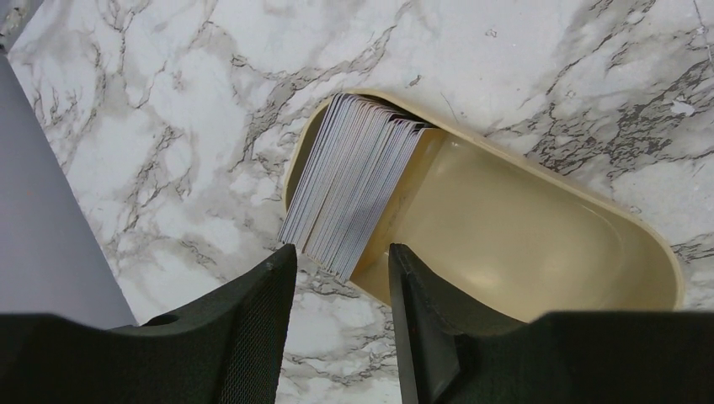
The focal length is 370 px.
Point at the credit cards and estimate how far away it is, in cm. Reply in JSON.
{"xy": [354, 181], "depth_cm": 17.2}
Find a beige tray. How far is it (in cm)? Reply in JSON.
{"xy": [648, 244], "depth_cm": 15.9}
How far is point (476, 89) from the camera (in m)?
0.198
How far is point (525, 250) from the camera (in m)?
0.204
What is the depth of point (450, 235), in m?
0.218
